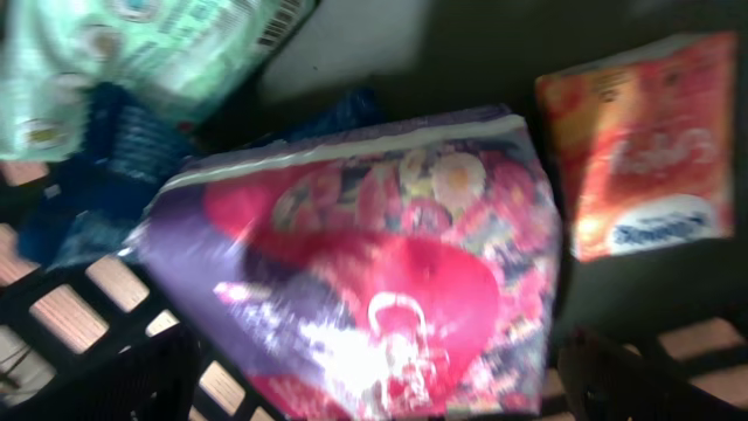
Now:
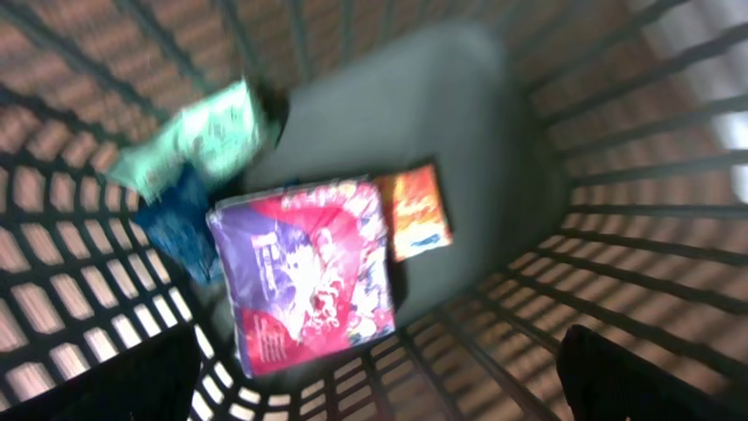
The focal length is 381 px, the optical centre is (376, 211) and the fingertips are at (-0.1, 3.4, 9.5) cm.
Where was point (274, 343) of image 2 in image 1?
[316, 406]
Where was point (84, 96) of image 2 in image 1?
out of view
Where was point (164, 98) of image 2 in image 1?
out of view
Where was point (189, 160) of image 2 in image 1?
[104, 77]
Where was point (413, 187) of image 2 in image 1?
[661, 102]
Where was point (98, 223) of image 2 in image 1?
out of view
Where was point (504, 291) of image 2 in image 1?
out of view
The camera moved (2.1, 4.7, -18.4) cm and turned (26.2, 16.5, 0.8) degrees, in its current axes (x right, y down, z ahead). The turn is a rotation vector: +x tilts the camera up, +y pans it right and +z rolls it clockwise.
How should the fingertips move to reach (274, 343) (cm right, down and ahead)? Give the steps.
In image 1: (316, 406)
Lens distortion: small
Without the rotation = (316, 406) rotated by (-26.2, -16.5, -0.8) degrees = (130, 783)
Parallax in y = 783 − 343 = 440 px
Pixels from centre = 783 − 211 = 572 px
Depth = (focal length × move down − pixels from centre × move ahead) / parallax = (381 × 4.7 − 572 × (-18.4)) / 440 = (1790.7 − (-10524.8)) / 440 = 12315.5 / 440 = 28.0 cm
Right of the camera = (x − centre x) × depth / focal length = (274 − 376) × 28.0 / 381 = -7.5 cm
Down from the camera = (y − centre y) × depth / focal length = (343 − 211) × 28.0 / 381 = 9.7 cm
From the fingertips = (right, down, depth) − fingertips = (-7.5, 9.7, 28.0) − (-0.1, 3.4, 9.5) = (-7.4, 6.3, 18.5) cm
Is that point where the fingertips would close? no
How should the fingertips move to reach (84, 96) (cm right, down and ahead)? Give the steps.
In image 1: out of view, so can't triangulate
Estimated depth ≈ 19.7 cm
Right of the camera ≈ -15.3 cm
Down from the camera ≈ -6.0 cm
From the fingertips = (right, down, depth) − fingertips = (-15.3, -6.0, 19.7) − (-0.1, 3.4, 9.5) = (-15.2, -9.4, 10.2) cm
Is that point where the fingertips would close? no
